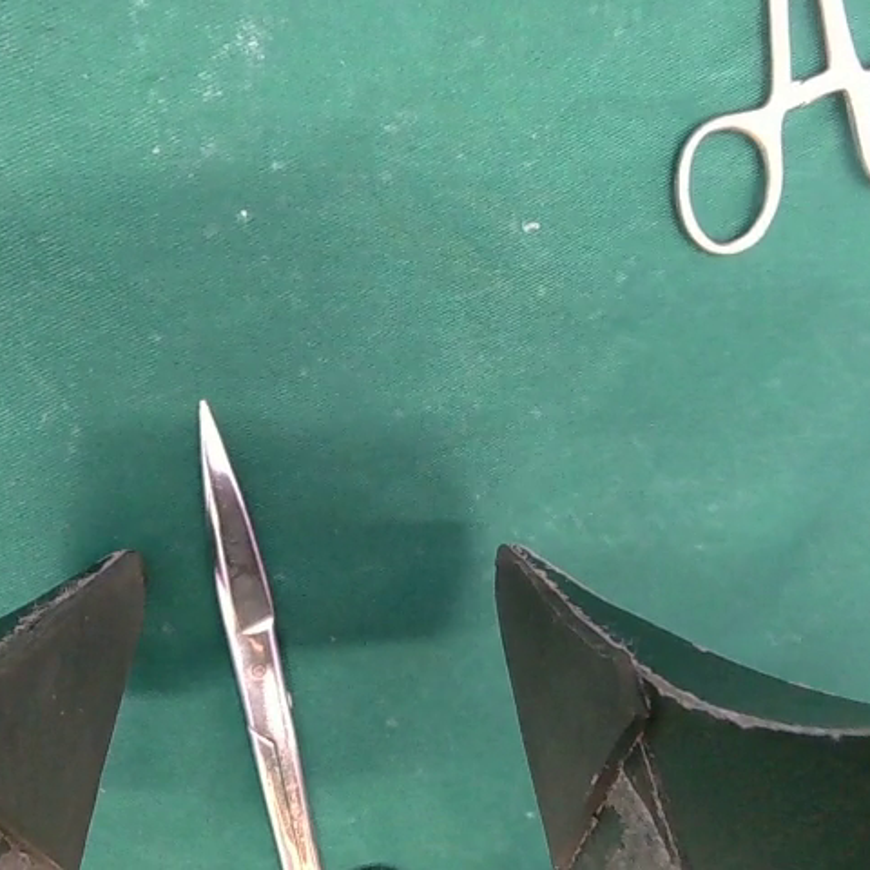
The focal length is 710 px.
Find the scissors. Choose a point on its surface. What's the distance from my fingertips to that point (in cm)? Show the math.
Where the fingertips would meet: pixel (318, 557), depth ≈ 14.8 cm
Scissors: pixel (243, 588), depth ≈ 15.5 cm
Ahead = object depth - fingertip depth = 15.5 - 14.8 = 0.7 cm
Right of the fingertips ≈ -1.7 cm
Down from the fingertips ≈ 0.8 cm
Straight-line distance = sqrt(ahead^2 + right^2 + down^2) = sqrt(0.7^2 + (-1.7)^2 + 0.8^2) = 2.0 cm
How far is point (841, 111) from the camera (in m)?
0.152
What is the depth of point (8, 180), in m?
0.127
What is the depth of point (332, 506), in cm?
15.5
